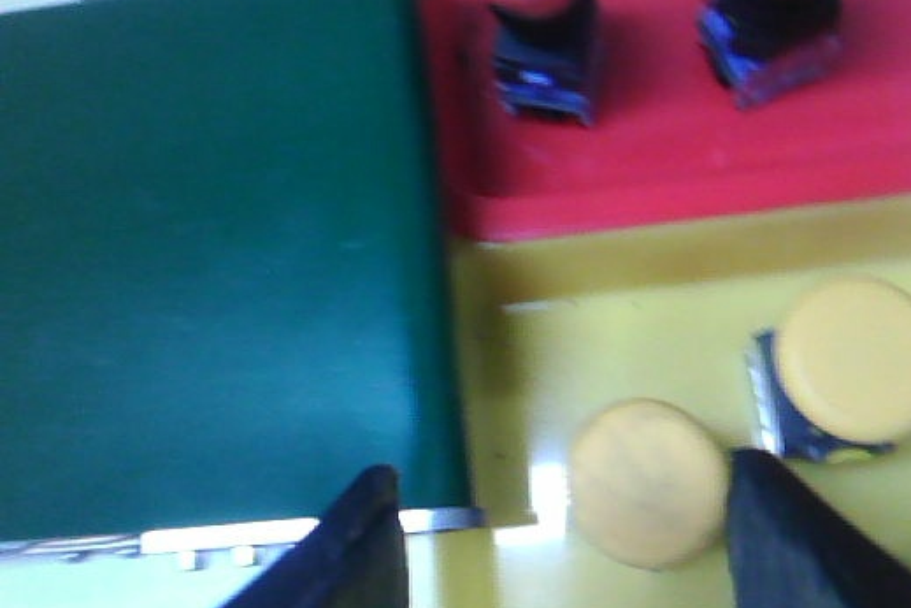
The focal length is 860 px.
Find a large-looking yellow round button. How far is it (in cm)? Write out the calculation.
Pixel: (860, 362)
Edges: (817, 426), (905, 294)
Span in pixels = sqrt((905 - 817)^2 + (426 - 294)^2) = 159 px
Actual span ≈ 3.7 cm
Depth = focal length * actual span / span in pixels = 860 * 3.7 / 159 = 20.0 cm
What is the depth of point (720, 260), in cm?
27.7
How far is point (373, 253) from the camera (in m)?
0.22
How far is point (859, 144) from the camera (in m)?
0.29
